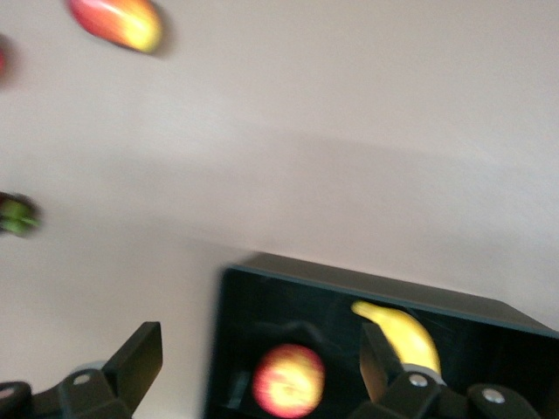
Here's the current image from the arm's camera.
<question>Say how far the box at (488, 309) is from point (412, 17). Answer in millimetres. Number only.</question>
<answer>313</answer>
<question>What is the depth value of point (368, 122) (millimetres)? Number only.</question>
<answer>385</answer>
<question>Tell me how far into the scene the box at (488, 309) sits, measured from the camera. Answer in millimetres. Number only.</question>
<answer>323</answer>
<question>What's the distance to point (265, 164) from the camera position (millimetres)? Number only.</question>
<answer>411</answer>
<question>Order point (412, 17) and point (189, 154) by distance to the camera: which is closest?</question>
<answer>point (412, 17)</answer>
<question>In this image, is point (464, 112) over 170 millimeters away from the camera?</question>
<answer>yes</answer>
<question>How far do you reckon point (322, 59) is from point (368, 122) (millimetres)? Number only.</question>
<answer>89</answer>
